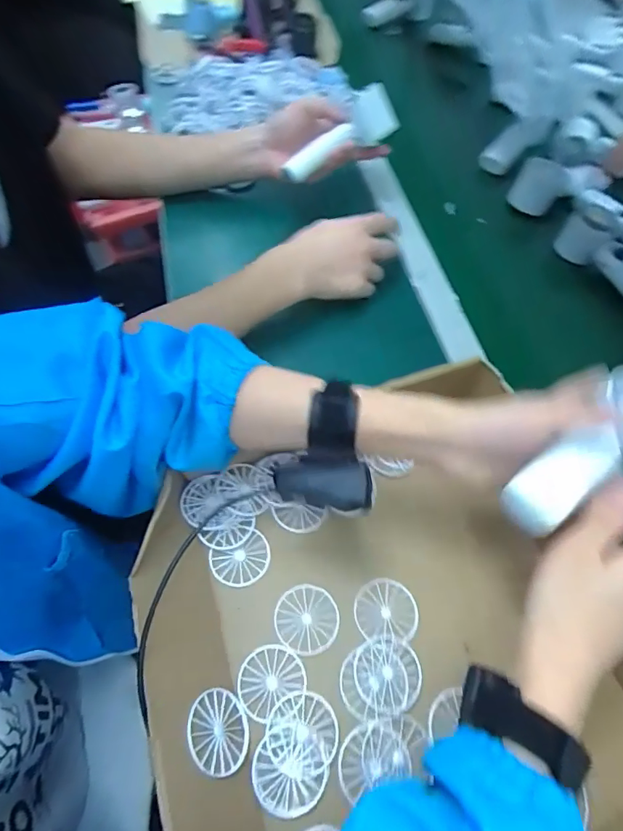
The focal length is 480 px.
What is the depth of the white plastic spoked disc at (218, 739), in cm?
32.5
